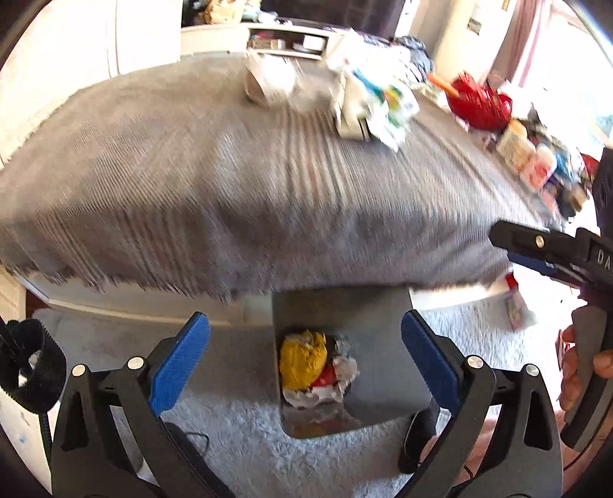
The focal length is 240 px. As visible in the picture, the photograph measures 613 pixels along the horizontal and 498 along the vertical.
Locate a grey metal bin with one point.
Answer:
(387, 344)

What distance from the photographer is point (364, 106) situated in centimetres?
19.2

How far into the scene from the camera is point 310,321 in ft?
1.425

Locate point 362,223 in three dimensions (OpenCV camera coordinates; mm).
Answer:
(42, -18, 176)

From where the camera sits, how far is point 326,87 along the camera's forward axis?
0.324 meters

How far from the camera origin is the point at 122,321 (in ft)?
1.263

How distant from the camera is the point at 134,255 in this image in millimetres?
169

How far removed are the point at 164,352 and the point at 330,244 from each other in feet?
0.487

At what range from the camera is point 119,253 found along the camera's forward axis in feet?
0.537

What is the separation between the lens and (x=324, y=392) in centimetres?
38.7

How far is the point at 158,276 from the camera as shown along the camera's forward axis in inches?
7.93

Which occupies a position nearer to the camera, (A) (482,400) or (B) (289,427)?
(A) (482,400)

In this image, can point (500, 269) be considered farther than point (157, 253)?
Yes

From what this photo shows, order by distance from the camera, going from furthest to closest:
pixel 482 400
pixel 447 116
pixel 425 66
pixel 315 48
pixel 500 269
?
pixel 425 66, pixel 315 48, pixel 447 116, pixel 500 269, pixel 482 400

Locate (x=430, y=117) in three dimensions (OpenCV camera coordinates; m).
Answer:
(0.238, -0.252, 0.361)

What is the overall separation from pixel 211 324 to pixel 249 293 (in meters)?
0.228

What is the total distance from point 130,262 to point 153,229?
65 millimetres

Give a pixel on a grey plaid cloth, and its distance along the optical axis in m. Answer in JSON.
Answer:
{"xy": [249, 191], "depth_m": 0.151}

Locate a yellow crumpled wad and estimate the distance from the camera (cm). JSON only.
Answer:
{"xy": [302, 360], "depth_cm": 37.9}

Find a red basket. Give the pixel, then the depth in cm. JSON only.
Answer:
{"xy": [478, 103], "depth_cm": 38.3}

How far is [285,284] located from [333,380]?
0.925 ft
